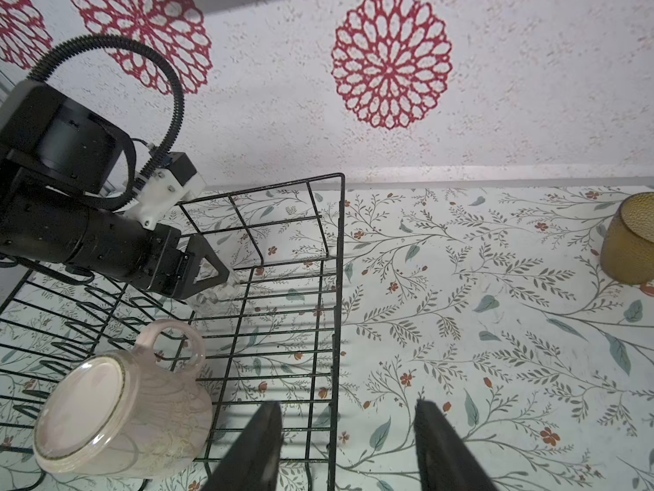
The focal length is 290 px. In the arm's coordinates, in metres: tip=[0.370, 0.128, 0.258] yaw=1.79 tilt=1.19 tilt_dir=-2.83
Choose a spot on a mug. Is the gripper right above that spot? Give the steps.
Mug: at (126, 414)
Going straight down, the gripper lands at: (403, 482)
Error right in the image ~ -0.198 m
Error up in the image ~ 0.034 m
Image right, in the arm's axes = (cos(yaw), sin(yaw)) = (cos(1.79), sin(1.79)) = (-0.217, 0.976)
Image up, in the arm's axes = (-sin(yaw), cos(yaw)) = (-0.976, -0.217)
Move = error right * image right + error up * image up = -0.198 * (-0.217, 0.976) + 0.034 * (-0.976, -0.217) = (0.010, -0.201) m
Goal = tip + move = (0.370, 0.128) + (0.010, -0.201) = (0.380, -0.073) m
Distance to move = sqrt(0.010**2 + (-0.201)**2) = 0.201 m
Lined up (within 0.02 m)? 0.201 >= 0.02, so no
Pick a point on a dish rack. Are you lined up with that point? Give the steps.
Dish rack: at (280, 371)
Going straight down, the gripper lands at: (403, 482)
Error right in the image ~ -0.139 m
Error up in the image ~ 0.107 m
Image right, in the arm's axes = (cos(yaw), sin(yaw)) = (cos(1.79), sin(1.79)) = (-0.217, 0.976)
Image up, in the arm's axes = (-sin(yaw), cos(yaw)) = (-0.976, -0.217)
Move = error right * image right + error up * image up = -0.139 * (-0.217, 0.976) + 0.107 * (-0.976, -0.217) = (-0.074, -0.159) m
Goal = tip + move = (0.370, 0.128) + (-0.074, -0.159) = (0.296, -0.031) m
Distance to move = sqrt((-0.074)**2 + (-0.159)**2) = 0.175 m
Lined up (within 0.02 m)? 0.175 >= 0.02, so no
